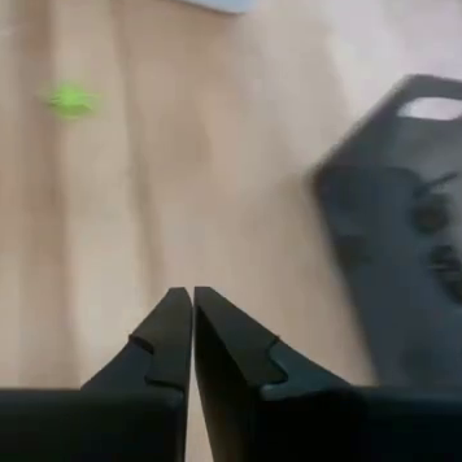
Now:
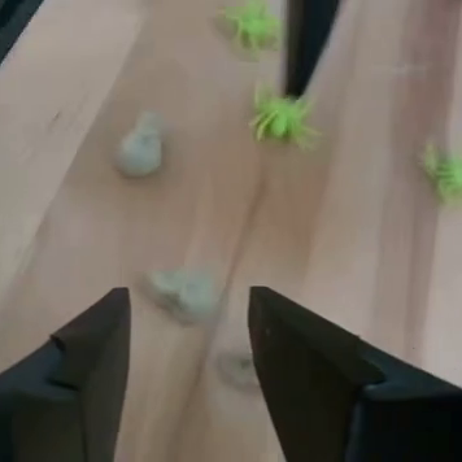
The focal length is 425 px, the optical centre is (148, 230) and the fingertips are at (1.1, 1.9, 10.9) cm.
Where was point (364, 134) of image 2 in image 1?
out of view
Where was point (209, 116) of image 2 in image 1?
out of view
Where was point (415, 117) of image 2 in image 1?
[29, 65]
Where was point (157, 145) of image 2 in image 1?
out of view
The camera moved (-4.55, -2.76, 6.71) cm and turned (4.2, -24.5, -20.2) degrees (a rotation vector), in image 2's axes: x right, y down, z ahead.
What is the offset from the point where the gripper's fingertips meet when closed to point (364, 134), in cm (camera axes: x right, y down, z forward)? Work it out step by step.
Same point in image 1: out of view, so can't triangulate
Depth by eye ≈ 17.7 cm
Right of the camera = (x - centre x) · depth / focal length = (364 - 148) · 17.7 / 425 = 9.0 cm
Down from the camera = (y - centre y) · depth / focal length = (134 - 230) · 17.7 / 425 = -4.0 cm
From the fingertips = (right, down, depth) - fingertips = (9.0, -4.0, 17.7) - (1.1, 1.9, 10.9) = (7.9, -5.9, 6.8) cm
Would closing now pinch that exact spot? no
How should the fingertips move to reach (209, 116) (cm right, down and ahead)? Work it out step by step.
Same point in image 1: out of view, so can't triangulate
Depth by eye ≈ 17.1 cm
Right of the camera = (x - centre x) · depth / focal length = (209 - 148) · 17.1 / 425 = 2.5 cm
Down from the camera = (y - centre y) · depth / focal length = (116 - 230) · 17.1 / 425 = -4.6 cm
From the fingertips = (right, down, depth) - fingertips = (2.5, -4.6, 17.1) - (1.1, 1.9, 10.9) = (1.4, -6.5, 6.2) cm
Would closing now pinch that exact spot? no
